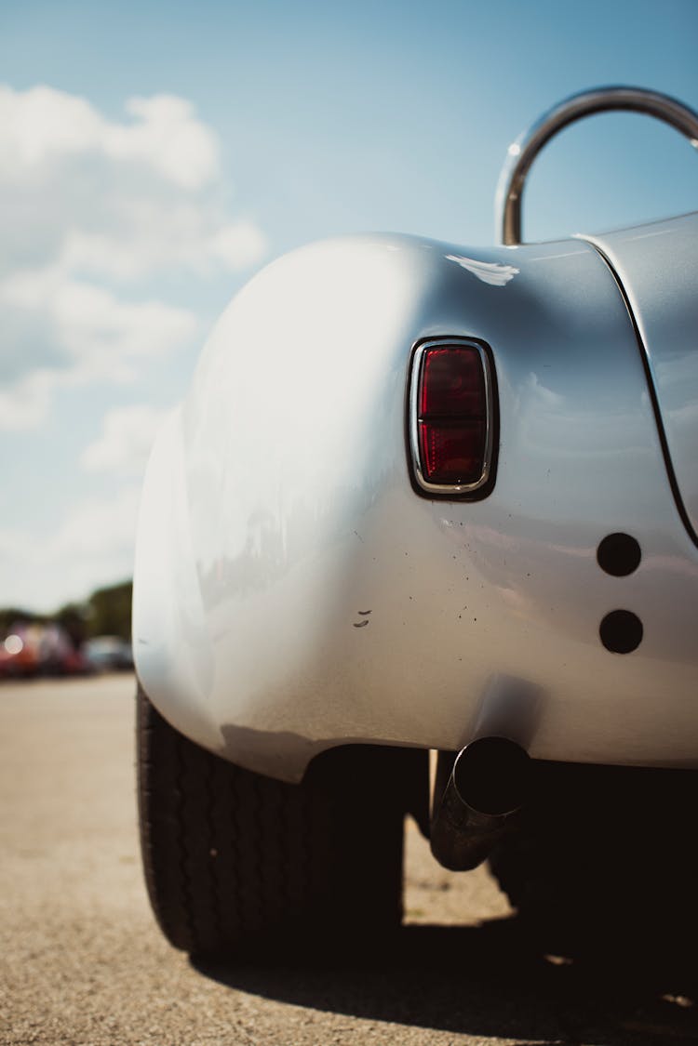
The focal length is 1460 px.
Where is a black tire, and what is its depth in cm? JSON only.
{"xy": [271, 845], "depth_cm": 158.9}
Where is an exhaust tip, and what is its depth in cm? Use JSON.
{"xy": [492, 775], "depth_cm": 125.8}
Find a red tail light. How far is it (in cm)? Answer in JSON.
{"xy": [451, 417], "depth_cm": 123.9}
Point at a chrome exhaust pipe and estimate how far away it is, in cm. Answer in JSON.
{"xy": [476, 800], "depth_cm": 126.3}
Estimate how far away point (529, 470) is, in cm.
122.6
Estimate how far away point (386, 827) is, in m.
1.690
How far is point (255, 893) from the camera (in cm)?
159.4
